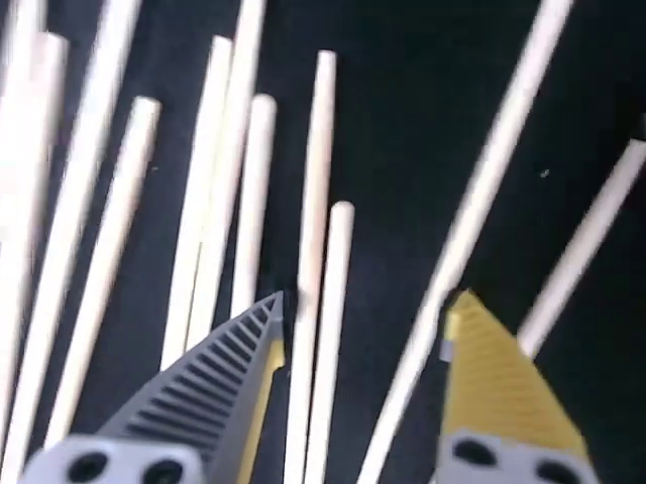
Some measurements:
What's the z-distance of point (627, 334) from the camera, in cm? Roughly 14 cm
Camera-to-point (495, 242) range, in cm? Roughly 13 cm
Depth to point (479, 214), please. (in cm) Roughly 13 cm
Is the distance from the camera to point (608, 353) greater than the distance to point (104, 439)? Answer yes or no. Yes
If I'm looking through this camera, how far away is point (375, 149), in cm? Roughly 12 cm
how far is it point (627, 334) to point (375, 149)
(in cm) Roughly 9 cm
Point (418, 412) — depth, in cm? Roughly 15 cm
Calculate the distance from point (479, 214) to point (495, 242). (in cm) Roughly 1 cm
